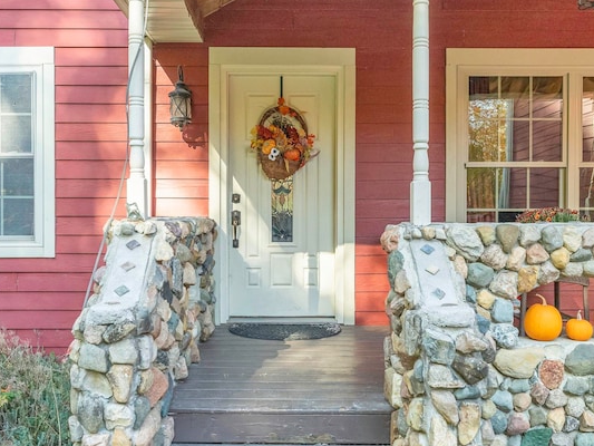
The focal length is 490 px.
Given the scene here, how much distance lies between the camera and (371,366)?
293 centimetres

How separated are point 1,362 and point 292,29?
3255mm

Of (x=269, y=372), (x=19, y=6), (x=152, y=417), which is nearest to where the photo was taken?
(x=152, y=417)

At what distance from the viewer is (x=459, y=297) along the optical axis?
2.24m

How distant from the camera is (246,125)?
391cm

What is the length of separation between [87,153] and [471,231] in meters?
2.84

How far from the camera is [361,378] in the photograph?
2.74 metres

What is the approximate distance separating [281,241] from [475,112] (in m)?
1.85

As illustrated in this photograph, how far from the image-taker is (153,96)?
3.73 metres

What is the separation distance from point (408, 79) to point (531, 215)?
1494 millimetres

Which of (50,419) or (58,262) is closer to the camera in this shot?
(50,419)

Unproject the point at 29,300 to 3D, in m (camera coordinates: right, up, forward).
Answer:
(-2.05, -0.59, 3.70)

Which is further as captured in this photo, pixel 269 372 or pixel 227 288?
pixel 227 288

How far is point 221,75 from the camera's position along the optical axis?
3.79 meters

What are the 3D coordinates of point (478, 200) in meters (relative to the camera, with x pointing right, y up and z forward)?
(1.44, 0.18, 3.90)

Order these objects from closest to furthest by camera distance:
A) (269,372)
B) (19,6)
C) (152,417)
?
(152,417)
(269,372)
(19,6)

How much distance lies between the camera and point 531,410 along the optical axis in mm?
2393

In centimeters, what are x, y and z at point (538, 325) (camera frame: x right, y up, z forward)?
(122, -51, 249)

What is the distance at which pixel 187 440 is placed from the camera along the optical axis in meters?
2.38

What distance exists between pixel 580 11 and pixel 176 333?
3.85 metres

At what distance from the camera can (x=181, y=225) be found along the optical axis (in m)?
2.60

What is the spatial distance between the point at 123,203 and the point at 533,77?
11.0ft
